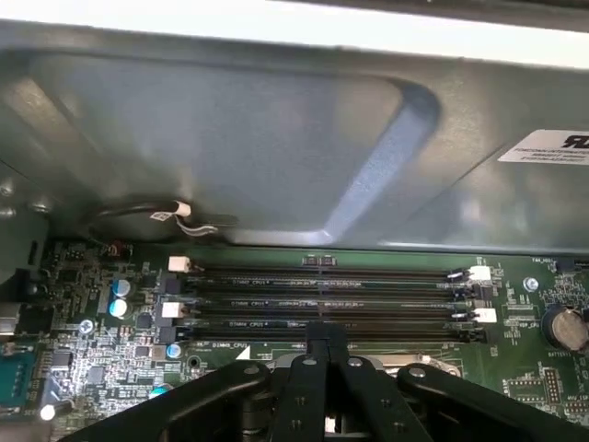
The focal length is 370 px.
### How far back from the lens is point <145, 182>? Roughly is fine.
0.12 meters

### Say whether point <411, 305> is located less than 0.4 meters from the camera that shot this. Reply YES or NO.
YES

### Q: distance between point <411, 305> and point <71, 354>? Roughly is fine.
0.16 meters

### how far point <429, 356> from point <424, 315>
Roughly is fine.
0.02 meters

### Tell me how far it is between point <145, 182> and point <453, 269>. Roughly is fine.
0.16 meters

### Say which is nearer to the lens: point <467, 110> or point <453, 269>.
Point <467, 110>

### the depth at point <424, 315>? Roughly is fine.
0.19 meters

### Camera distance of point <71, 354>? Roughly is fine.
0.16 meters

